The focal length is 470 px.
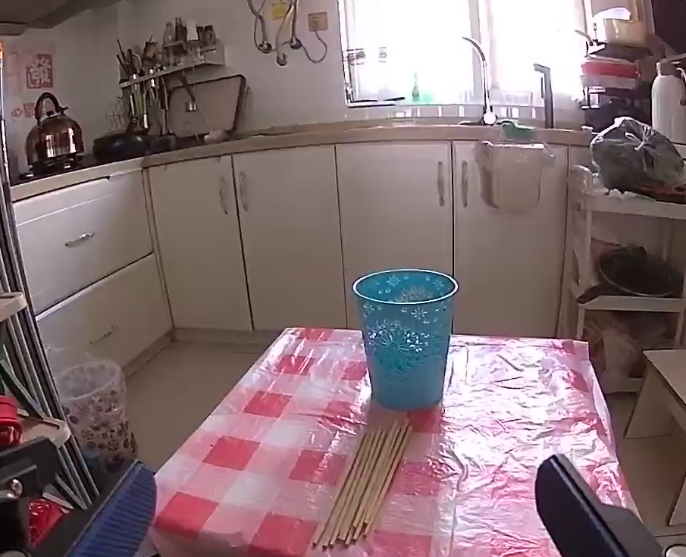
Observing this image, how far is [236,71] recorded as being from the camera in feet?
6.470

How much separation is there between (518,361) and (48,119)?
1718 mm

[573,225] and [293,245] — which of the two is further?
[293,245]

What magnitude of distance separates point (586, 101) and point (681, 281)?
0.904 metres

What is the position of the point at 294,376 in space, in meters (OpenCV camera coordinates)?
(-0.074, 0.147, 0.694)

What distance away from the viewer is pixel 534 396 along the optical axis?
1.923 feet

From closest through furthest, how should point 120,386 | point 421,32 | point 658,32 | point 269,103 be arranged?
point 120,386 → point 658,32 → point 421,32 → point 269,103

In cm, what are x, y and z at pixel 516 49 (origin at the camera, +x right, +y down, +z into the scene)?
(73.5, -100.8, 174.4)

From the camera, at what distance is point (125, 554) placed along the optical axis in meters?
0.086

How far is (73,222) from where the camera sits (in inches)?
50.64

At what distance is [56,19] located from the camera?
1511 millimetres

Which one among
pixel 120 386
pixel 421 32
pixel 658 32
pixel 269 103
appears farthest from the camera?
pixel 269 103

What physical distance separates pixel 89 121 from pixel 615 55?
2287mm

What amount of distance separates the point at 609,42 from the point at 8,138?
234.9cm

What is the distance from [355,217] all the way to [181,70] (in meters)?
1.177

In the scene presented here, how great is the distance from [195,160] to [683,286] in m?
1.658

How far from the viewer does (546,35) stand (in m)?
1.693

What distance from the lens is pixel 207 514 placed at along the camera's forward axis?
0.414 metres

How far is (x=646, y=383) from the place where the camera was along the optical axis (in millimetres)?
976

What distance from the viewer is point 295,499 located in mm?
440

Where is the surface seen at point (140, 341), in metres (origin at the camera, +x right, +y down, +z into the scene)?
(-0.764, 0.222, 1.632)

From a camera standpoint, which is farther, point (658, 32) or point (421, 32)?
point (421, 32)

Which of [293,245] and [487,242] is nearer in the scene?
[487,242]
